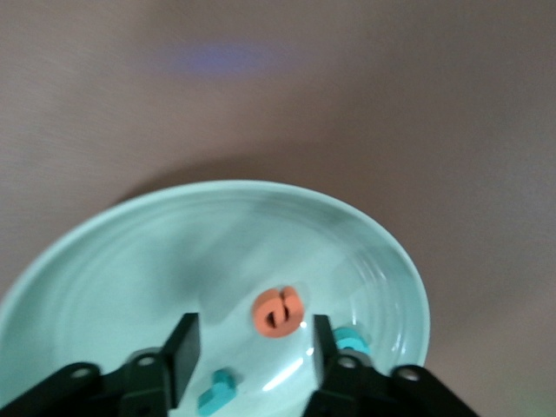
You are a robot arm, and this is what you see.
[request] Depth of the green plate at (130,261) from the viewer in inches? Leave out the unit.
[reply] 5.7
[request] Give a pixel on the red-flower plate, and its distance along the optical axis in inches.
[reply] No red-flower plate visible.
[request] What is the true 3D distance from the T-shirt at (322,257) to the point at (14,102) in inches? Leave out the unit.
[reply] Not in frame.
